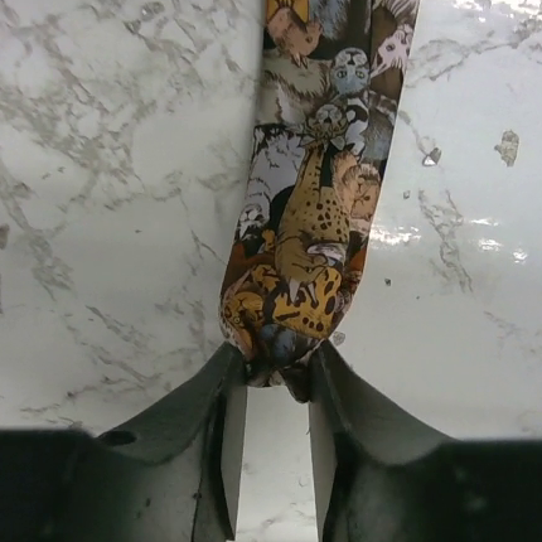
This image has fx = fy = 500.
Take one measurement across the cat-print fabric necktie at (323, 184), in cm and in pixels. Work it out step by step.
Physical size: about 4.1 cm
Edges: (249, 174), (379, 192)
Size in the image = sqrt((379 - 249)^2 + (192 - 174)^2) = 131 px
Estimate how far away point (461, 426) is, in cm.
19.4
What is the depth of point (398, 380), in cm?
18.7
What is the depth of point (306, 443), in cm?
19.6
